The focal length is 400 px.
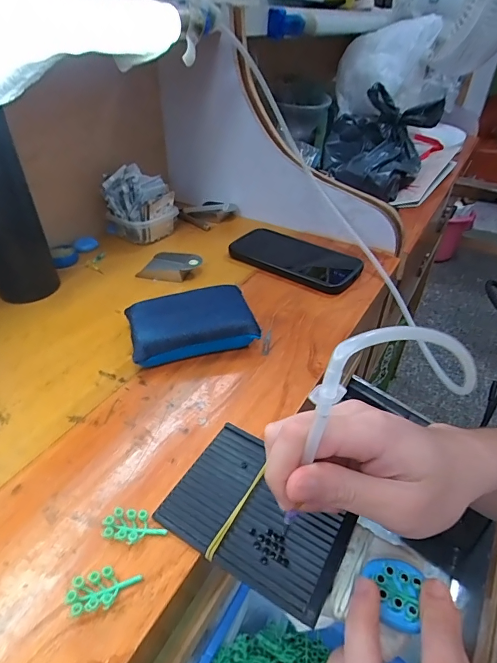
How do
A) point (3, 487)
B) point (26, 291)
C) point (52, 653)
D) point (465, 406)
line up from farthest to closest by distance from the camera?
point (465, 406)
point (26, 291)
point (3, 487)
point (52, 653)

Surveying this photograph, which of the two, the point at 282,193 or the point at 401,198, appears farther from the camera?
the point at 401,198

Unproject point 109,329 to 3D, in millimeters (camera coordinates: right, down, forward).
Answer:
(-139, -2, 398)

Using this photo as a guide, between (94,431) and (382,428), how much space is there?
21.0 cm

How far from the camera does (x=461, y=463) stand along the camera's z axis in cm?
22.6

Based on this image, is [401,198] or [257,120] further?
[401,198]

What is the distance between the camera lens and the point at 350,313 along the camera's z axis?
41.6 cm

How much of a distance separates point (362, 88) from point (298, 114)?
0.142 meters

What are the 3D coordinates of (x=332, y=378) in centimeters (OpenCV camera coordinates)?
(3.6, 2.0, 17.2)

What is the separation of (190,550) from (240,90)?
51.4 cm

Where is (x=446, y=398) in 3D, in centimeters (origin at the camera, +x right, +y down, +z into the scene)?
(73.0, 24.7, 146.4)

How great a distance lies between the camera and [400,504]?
0.196m

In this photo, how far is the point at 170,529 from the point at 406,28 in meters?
0.870

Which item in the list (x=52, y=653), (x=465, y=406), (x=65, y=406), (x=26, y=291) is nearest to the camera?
(x=52, y=653)

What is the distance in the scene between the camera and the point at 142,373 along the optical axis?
34.8 cm

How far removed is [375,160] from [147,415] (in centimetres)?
55.8

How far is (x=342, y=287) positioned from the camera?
0.445m

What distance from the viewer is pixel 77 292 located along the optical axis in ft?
1.470

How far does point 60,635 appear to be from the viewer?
7.88 inches

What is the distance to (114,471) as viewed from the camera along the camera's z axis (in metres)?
0.272

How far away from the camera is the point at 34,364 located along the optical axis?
0.356 meters

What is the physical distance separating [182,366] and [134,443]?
3.36 inches

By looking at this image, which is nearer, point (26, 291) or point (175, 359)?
point (175, 359)
